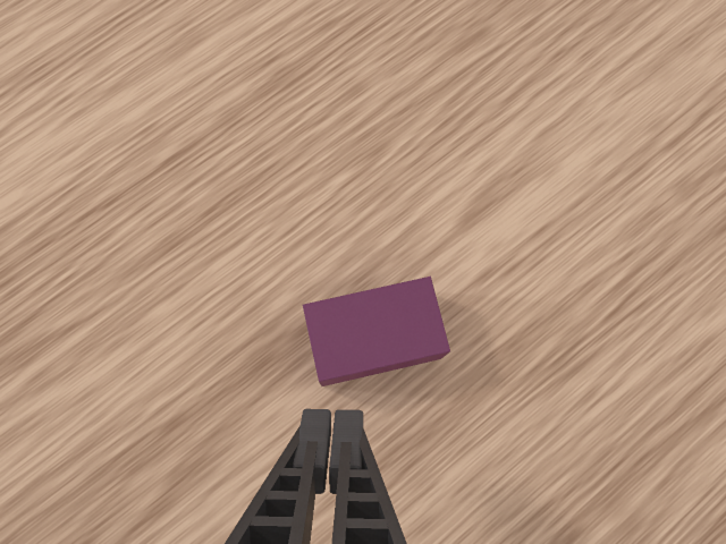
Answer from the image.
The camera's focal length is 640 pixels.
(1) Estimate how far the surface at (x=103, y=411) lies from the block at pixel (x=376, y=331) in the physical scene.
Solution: Just about 108 mm.
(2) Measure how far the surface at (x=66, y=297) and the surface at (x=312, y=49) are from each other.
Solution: Best guess: 146 mm.
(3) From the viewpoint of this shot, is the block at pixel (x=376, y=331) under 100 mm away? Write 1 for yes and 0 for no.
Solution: 0
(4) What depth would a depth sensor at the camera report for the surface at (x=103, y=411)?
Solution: It's 242 mm away.
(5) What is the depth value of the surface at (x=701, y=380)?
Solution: Maybe 249 mm.
